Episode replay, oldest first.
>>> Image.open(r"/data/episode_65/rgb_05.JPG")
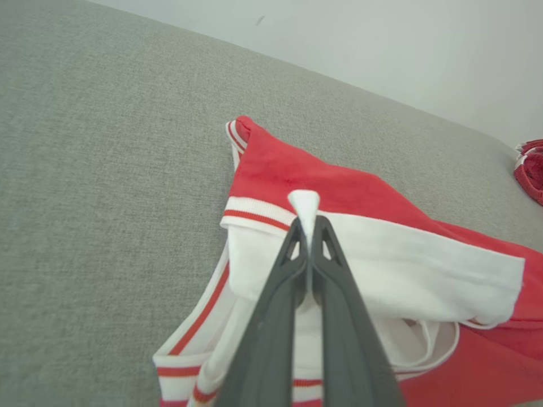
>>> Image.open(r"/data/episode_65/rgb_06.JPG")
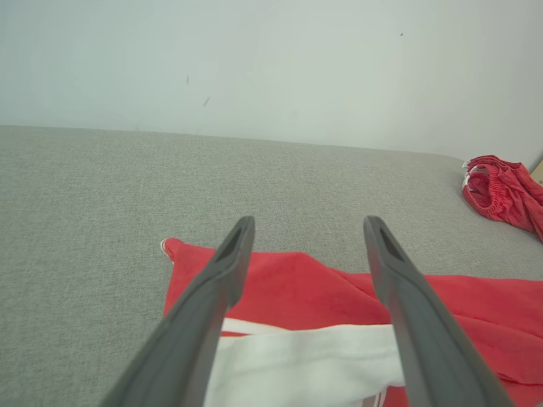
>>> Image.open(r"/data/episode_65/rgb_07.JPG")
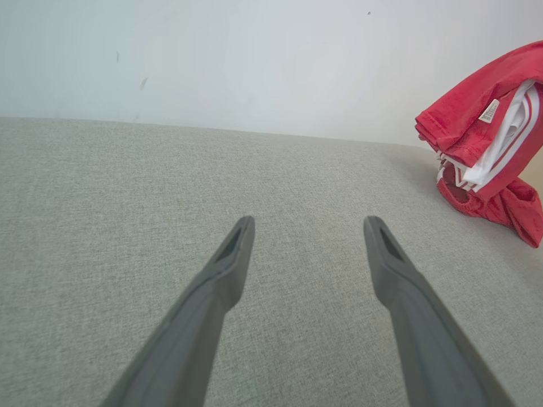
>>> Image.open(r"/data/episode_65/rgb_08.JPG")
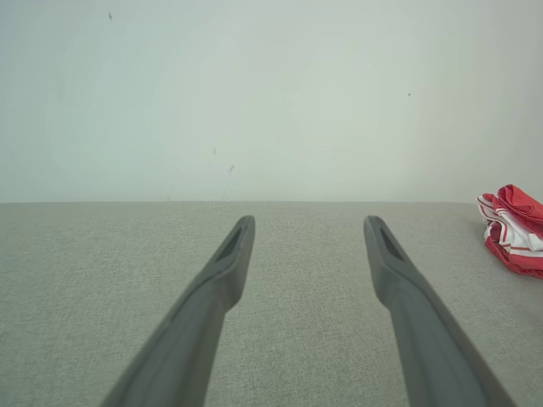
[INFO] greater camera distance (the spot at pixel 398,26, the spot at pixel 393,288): the spot at pixel 398,26
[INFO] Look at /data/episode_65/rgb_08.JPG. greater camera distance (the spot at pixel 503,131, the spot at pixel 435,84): the spot at pixel 503,131
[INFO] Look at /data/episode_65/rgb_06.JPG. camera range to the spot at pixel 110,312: 19 cm
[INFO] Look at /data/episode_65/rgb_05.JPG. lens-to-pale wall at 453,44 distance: 51 cm
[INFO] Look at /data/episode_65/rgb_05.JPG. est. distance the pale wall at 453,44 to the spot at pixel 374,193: 54 cm
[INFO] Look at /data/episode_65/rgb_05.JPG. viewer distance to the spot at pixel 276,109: 26 cm
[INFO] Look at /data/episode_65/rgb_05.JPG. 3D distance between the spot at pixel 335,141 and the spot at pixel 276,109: 6 cm
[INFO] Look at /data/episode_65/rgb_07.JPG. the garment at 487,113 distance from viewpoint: 28 cm
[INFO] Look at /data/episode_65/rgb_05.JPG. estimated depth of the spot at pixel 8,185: 14 cm
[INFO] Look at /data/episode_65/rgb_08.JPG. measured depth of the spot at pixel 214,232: 35 cm
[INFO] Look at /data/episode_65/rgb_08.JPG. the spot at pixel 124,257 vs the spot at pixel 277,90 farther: the spot at pixel 277,90
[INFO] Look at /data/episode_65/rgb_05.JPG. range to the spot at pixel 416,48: 51 cm
